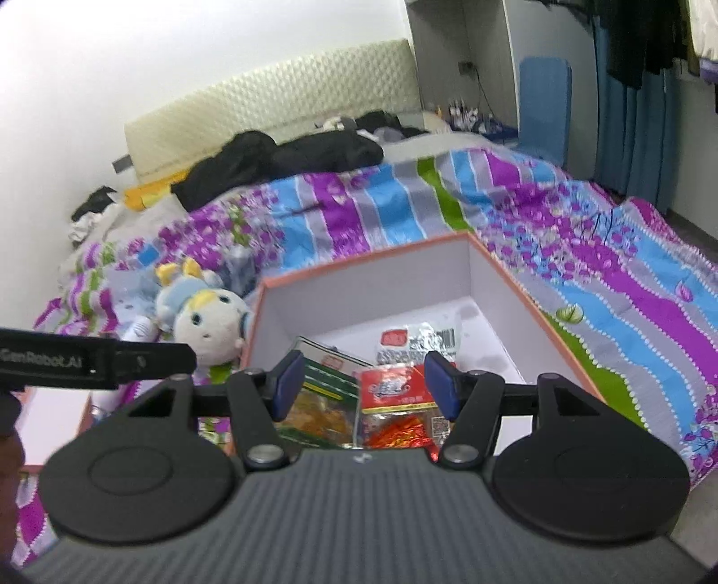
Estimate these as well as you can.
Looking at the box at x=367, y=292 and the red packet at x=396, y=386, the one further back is the box.
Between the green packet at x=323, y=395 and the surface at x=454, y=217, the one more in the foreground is the green packet at x=323, y=395.
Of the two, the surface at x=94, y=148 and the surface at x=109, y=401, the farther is the surface at x=94, y=148.
